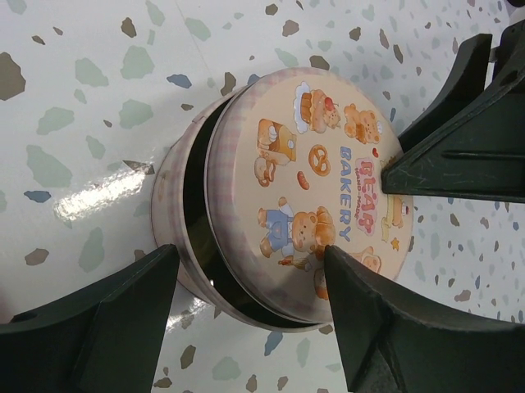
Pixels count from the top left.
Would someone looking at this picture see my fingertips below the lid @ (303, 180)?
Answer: yes
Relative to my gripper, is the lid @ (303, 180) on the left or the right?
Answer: right
